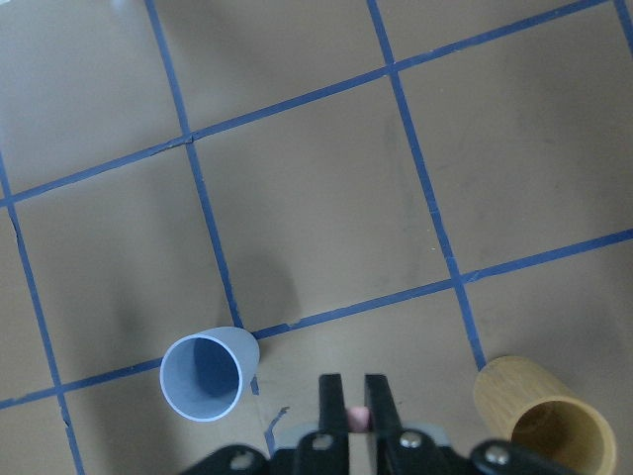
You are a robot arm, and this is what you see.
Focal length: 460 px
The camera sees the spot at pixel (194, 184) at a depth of 0.53m.
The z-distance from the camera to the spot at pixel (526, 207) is 0.48m.
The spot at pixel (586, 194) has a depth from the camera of 0.47m.
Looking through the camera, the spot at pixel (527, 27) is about 0.48m away.
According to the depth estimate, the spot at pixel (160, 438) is 0.54m from the camera.
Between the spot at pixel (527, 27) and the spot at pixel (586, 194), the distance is 0.18m.
